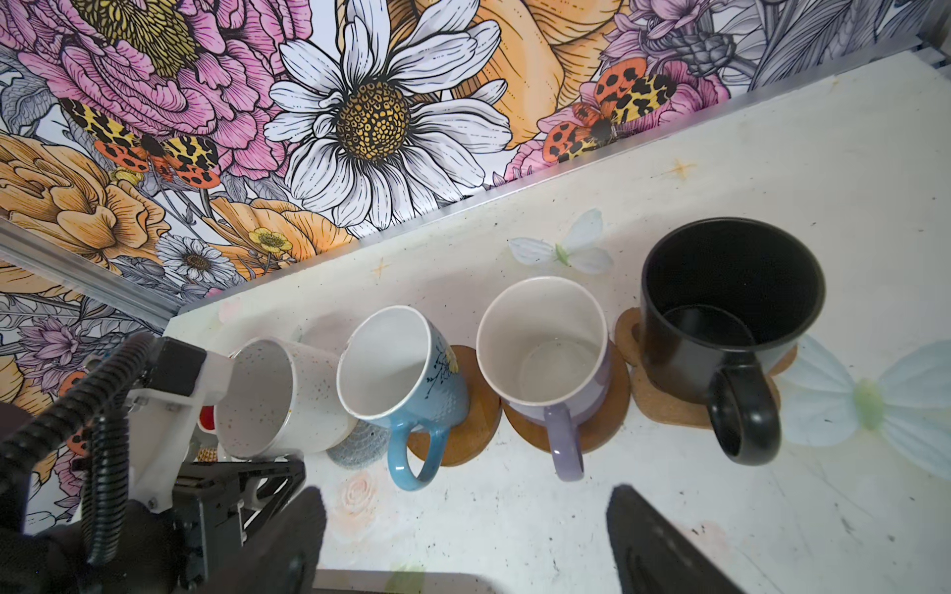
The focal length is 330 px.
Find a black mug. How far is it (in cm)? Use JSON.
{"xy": [731, 277], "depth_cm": 22.2}
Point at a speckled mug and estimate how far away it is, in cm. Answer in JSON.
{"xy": [295, 423], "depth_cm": 25.0}
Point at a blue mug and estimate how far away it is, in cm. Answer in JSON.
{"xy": [407, 407], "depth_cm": 22.6}
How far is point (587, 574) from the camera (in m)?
0.231
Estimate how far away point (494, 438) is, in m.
0.300
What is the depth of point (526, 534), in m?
0.257
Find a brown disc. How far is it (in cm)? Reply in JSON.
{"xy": [470, 436], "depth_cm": 30.0}
